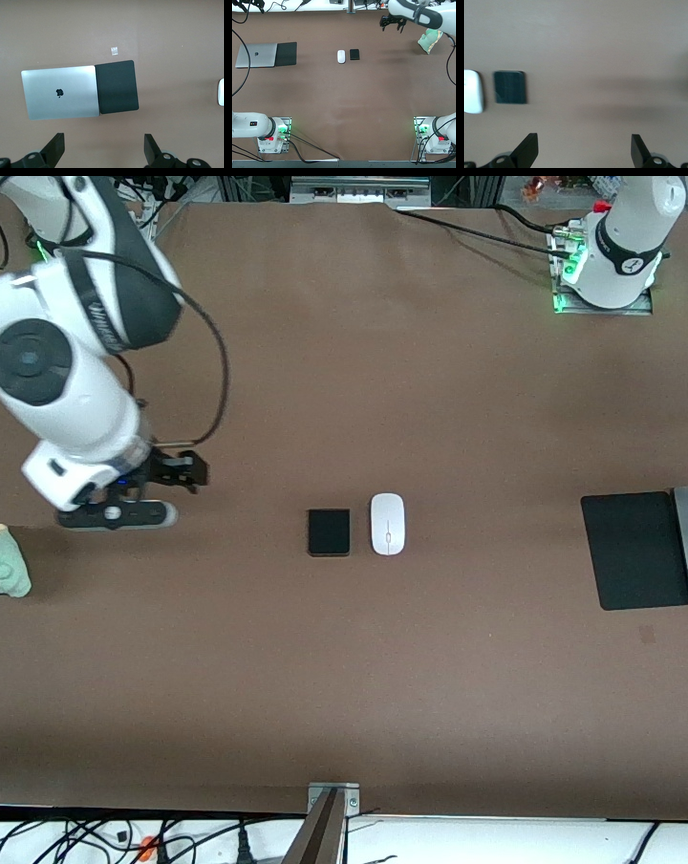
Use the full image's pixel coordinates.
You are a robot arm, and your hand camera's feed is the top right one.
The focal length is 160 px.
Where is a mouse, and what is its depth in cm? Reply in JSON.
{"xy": [472, 91], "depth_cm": 38.8}
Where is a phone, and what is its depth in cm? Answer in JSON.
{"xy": [509, 87], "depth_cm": 39.1}
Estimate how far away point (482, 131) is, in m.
0.433
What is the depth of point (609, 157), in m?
0.439
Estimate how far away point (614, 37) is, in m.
0.381
